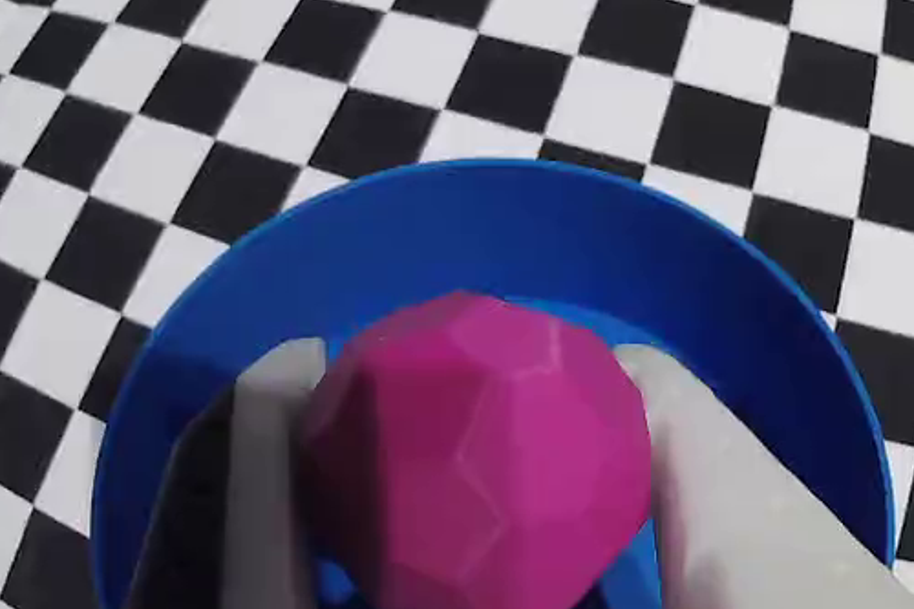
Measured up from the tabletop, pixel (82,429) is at 0 cm.
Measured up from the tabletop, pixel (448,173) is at 4 cm.
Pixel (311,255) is 3 cm above the tabletop.
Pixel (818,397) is 3 cm above the tabletop.
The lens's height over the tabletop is 15 cm.
